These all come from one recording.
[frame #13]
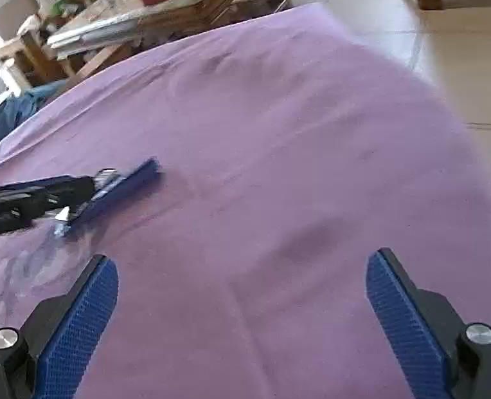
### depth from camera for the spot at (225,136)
274 millimeters

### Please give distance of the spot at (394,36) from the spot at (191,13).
924 millimeters

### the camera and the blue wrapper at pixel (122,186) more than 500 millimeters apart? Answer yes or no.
no

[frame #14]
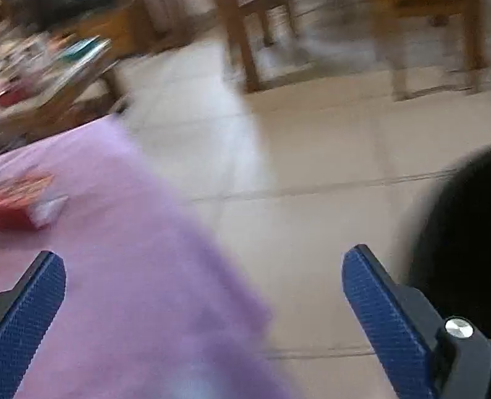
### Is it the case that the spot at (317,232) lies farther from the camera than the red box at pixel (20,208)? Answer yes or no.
yes

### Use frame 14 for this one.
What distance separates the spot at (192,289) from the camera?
245 millimeters

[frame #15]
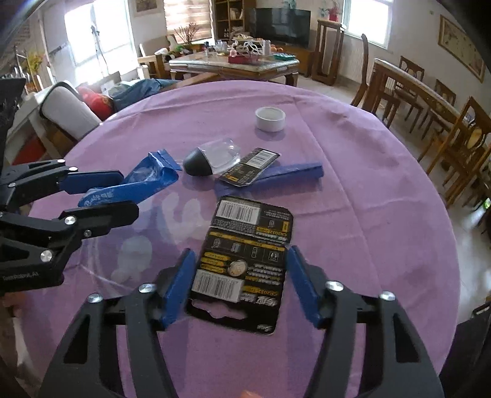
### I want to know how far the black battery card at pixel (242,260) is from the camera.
119 millimeters

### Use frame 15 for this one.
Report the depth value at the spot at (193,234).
141 millimeters

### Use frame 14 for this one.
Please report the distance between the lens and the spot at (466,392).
56 millimeters

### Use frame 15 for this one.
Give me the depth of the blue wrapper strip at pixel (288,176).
161 millimeters

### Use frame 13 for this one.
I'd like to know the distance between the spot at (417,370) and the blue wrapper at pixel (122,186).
237 millimeters

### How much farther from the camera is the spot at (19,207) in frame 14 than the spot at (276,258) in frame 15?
198 millimeters

